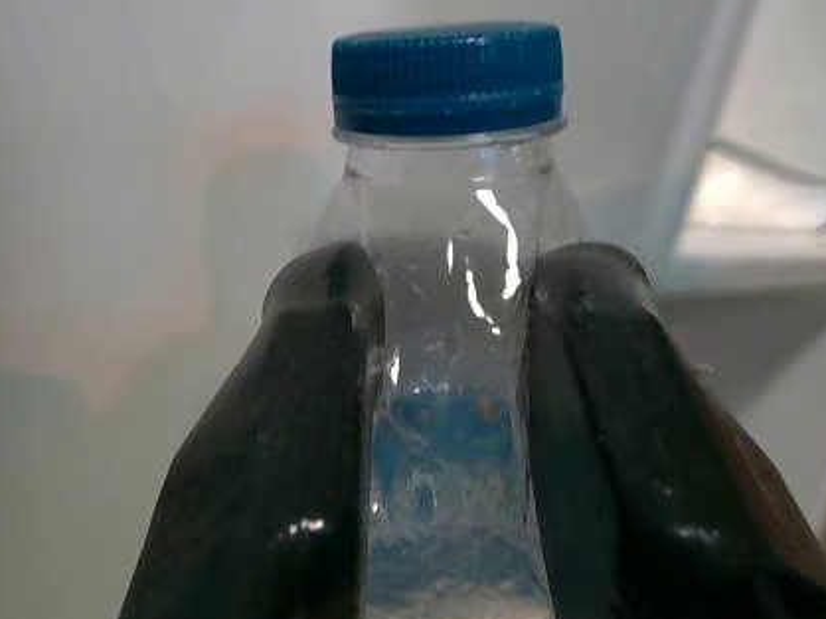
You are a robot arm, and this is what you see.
Q: Set the gripper width for the blue cap: how wide is it? Tell me briefly.
A: Maybe 12 millimeters.
Q: Could you tell me how long the blue cap is in the real world? Tell me briefly.
A: About 27 millimeters, I think.
